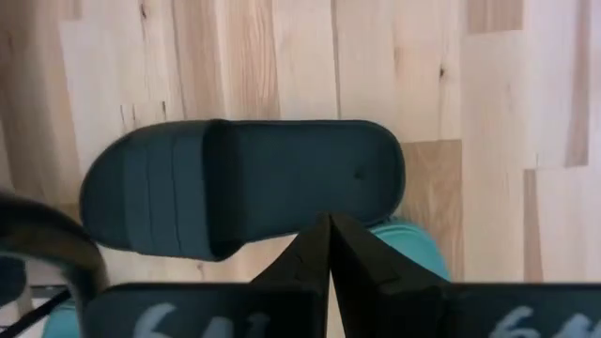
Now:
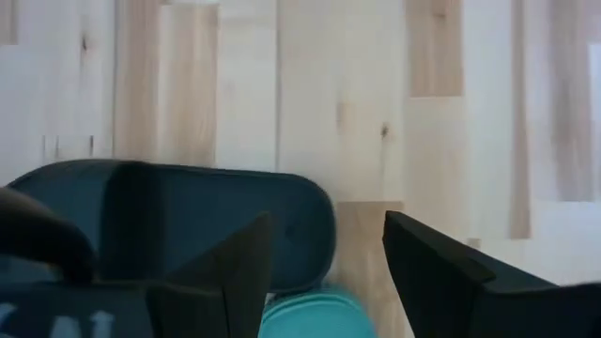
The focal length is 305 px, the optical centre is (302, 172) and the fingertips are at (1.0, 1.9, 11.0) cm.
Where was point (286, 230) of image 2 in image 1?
[356, 173]
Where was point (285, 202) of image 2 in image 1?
[354, 146]
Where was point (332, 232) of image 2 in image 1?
[402, 170]
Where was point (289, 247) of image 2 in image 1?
[361, 185]
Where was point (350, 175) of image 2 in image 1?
[410, 116]
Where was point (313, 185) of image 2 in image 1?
[381, 128]
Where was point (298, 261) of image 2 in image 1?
[369, 197]
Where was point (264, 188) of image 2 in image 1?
[332, 134]
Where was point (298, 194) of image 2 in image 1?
[366, 138]
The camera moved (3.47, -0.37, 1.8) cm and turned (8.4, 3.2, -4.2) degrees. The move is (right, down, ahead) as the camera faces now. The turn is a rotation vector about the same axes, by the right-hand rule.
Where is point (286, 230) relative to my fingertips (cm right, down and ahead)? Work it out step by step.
Same point in image 1: (356, 173)
Lens distortion: small
Without the rotation = (356, 173) rotated by (-8.4, -3.2, 4.2) degrees = (337, 221)
Parallax in x = 337 - 286 = 51 px
Pixels from centre = 337 - 302 = 35 px
Depth = (focal length * move right - pixels from centre * move ahead) / parallax = (305 * 3.47 - 35 * 1.8) / 51 = (1058.35 - 63) / 51 = 995.35 / 51 = 19.5 cm
Right of the camera = (x - centre x) * depth / focal length = (286 - 302) * 19.5 / 305 = -1.0 cm
Down from the camera = (y - centre y) * depth / focal length = (230 - 172) * 19.5 / 305 = 3.7 cm
From the fingertips = (right, down, depth) - fingertips = (-1.0, 3.7, 19.5) - (1.0, 1.9, 11.0) = (-2.0, 1.8, 8.5) cm
If I closed now, would that point be between the fingertips? no
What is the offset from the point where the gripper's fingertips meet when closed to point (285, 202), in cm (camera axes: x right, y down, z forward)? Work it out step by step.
Same point in image 1: (354, 146)
Lens distortion: small
Without the rotation = (354, 146) rotated by (-8.4, -3.2, 4.2) degrees = (337, 194)
Parallax in x = 337 - 285 = 52 px
Pixels from centre = 337 - 302 = 35 px
Depth = (focal length * move right - pixels from centre * move ahead) / parallax = (305 * 3.47 - 35 * 1.8) / 52 = (1058.35 - 63) / 52 = 995.35 / 52 = 19.1 cm
Right of the camera = (x - centre x) * depth / focal length = (285 - 302) * 19.1 / 305 = -1.1 cm
Down from the camera = (y - centre y) * depth / focal length = (202 - 172) * 19.1 / 305 = 1.9 cm
From the fingertips = (right, down, depth) - fingertips = (-1.1, 1.9, 19.1) - (1.0, 1.9, 11.0) = (-2.1, 0.0, 8.1) cm
If I closed now, would that point be between the fingertips? no
